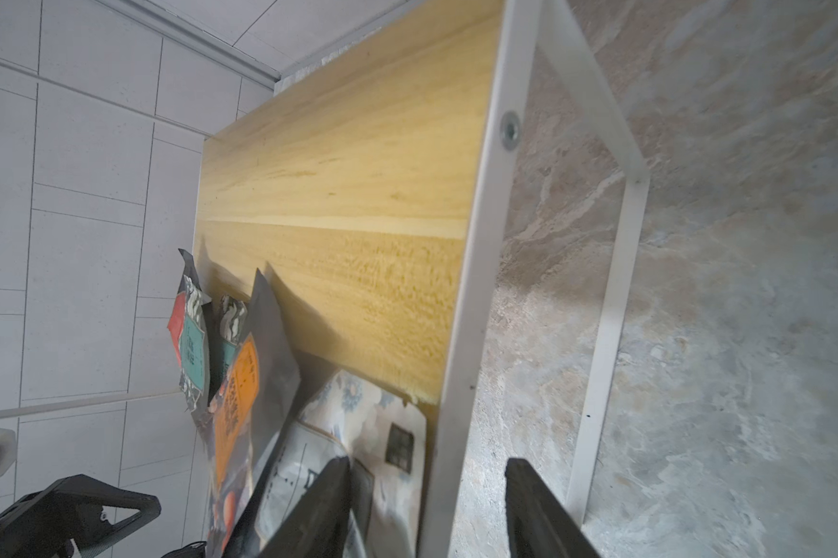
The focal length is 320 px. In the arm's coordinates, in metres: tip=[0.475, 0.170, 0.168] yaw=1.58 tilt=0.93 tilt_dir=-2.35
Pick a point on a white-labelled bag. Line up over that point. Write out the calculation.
White-labelled bag: pixel (339, 411)
Going straight down, the gripper lands at: (428, 472)
Error right in the picture ≈ -0.019 m
Error up in the picture ≈ 0.016 m
Picture right, in the arm's axes = (cos(yaw), sin(yaw)) = (cos(1.58), sin(1.58)) = (-0.009, 1.000)
Picture up, in the arm's axes = (-sin(yaw), cos(yaw)) = (-1.000, -0.009)
Move = error right * picture right + error up * picture up = -0.019 * (-0.009, 1.000) + 0.016 * (-1.000, -0.009) = (-0.016, -0.019) m
Goal = tip + move = (0.475, 0.170) + (-0.016, -0.019) = (0.459, 0.151) m
Length of the move = sqrt((-0.016)^2 + (-0.019)^2) = 0.025 m
Already lined up (within 0.02 m)? 0.025 >= 0.02, so no
